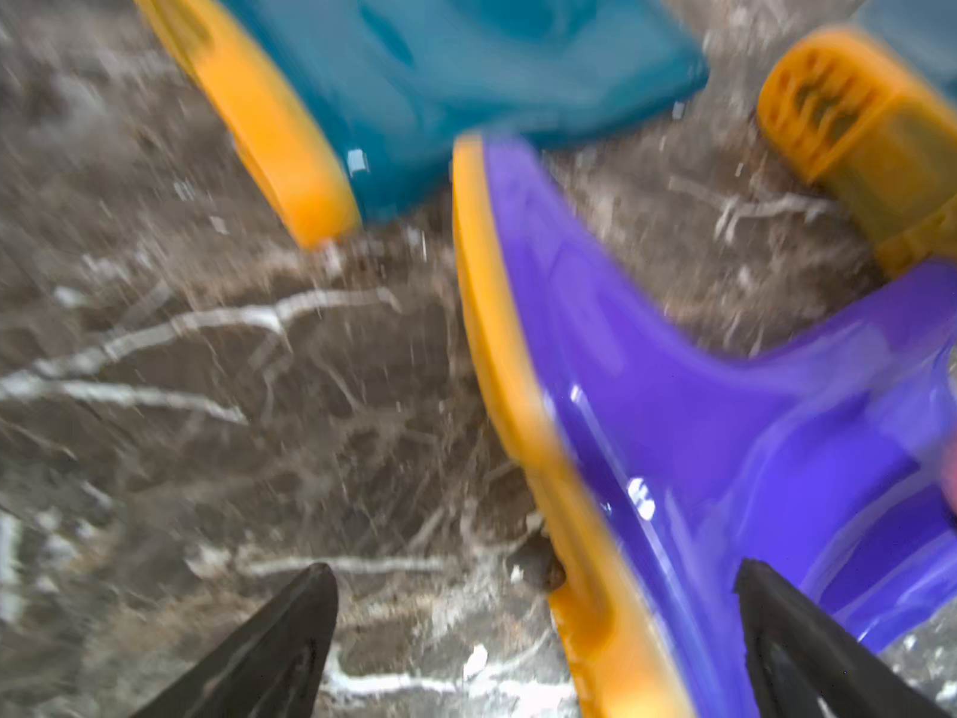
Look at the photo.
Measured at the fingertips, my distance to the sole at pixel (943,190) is 29cm.
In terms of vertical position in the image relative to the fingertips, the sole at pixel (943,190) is further up.
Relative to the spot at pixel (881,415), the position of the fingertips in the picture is lower.
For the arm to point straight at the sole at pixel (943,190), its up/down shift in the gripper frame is 7cm up.
